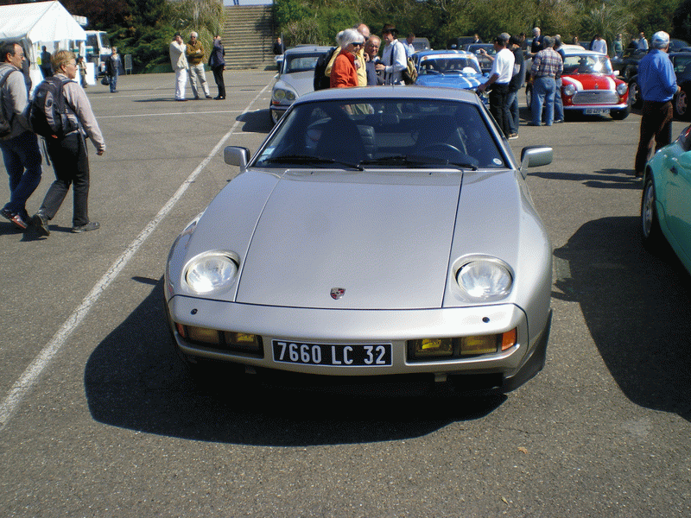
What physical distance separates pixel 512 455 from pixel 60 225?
16.7 ft

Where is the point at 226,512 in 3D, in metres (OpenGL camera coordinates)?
(-0.43, -0.92, -2.24)

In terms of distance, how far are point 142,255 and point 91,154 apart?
230 inches

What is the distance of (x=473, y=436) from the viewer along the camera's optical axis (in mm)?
2666

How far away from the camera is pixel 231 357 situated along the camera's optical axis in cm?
255

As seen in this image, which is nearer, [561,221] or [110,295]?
[110,295]

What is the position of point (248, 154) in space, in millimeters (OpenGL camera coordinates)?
(-653, 699, -4172)

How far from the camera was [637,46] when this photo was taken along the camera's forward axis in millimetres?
22203

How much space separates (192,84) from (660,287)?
15.9 metres

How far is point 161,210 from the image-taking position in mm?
6535

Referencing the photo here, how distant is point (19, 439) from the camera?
271 cm

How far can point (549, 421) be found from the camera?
2760 millimetres

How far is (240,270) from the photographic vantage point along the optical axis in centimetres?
274

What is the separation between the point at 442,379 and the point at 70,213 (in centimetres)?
530

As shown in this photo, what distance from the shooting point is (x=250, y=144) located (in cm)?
1039

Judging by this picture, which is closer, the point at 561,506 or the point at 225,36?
the point at 561,506

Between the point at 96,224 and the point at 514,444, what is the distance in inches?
184

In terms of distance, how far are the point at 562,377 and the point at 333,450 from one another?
4.20ft

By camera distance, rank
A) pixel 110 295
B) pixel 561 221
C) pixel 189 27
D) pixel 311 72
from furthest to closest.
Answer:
pixel 189 27 > pixel 311 72 > pixel 561 221 > pixel 110 295

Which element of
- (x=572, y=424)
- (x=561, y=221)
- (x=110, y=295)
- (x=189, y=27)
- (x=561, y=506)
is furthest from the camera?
(x=189, y=27)

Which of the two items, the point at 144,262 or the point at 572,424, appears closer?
the point at 572,424

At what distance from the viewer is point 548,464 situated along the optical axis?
2.48m

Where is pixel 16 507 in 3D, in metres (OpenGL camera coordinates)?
(-1.21, -0.92, -2.29)
